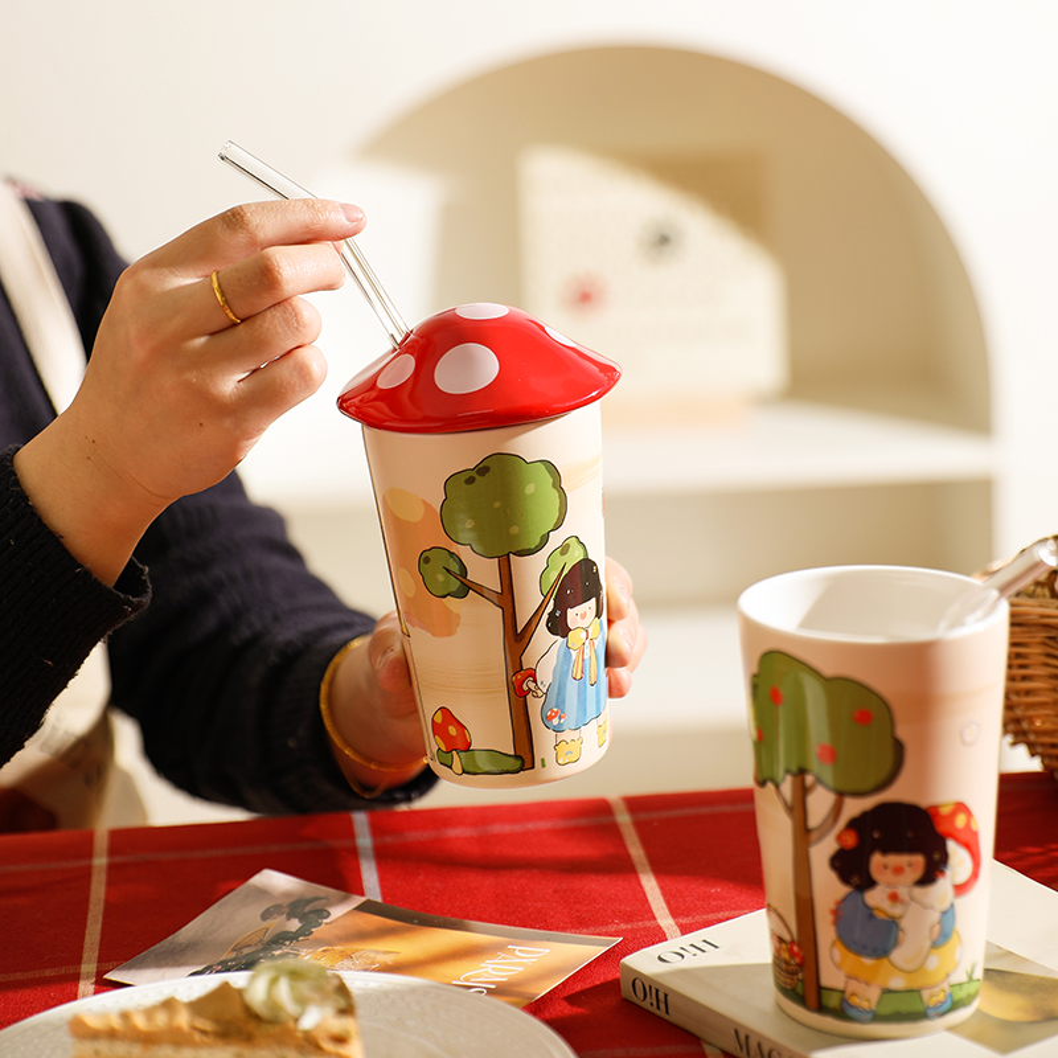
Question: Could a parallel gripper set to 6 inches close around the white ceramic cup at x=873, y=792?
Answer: yes

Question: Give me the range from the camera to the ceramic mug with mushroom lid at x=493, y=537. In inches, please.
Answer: 25.7 inches

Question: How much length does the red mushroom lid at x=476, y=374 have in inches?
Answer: 3.8 inches

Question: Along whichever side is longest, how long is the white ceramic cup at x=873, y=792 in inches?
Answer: 5.8 inches

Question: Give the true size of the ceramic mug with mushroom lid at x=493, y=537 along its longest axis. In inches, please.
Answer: 6.8 inches

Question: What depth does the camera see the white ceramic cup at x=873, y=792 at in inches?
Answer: 22.4 inches

